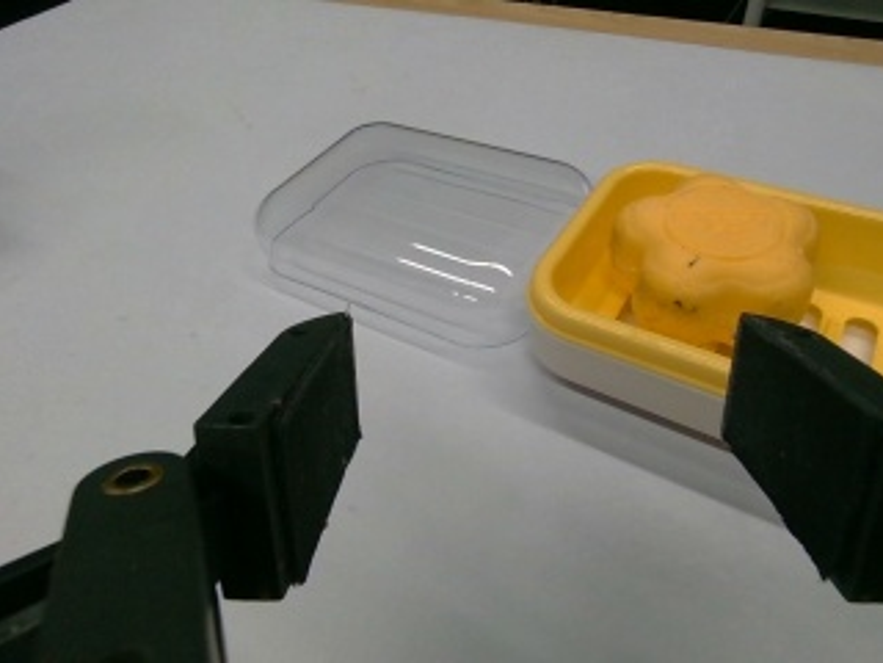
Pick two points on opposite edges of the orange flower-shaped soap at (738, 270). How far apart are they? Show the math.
Actual size ≈ 5.9 cm
Endpoints: (617, 230), (808, 294)
Size in the image = √((808 - 617)² + (294 - 230)²) = 201 px
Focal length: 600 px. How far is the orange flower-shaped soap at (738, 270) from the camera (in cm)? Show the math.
Depth = focal length × actual size / size in the image = 600 × 5.9 / 201 = 17.6 cm
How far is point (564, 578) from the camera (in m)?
0.162
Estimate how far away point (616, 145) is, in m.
0.305
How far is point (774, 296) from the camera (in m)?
0.170
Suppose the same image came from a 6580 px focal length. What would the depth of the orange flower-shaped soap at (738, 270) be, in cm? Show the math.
Depth = focal length × actual size / size in the image = 6580 × 5.9 / 201 = 193.1 cm
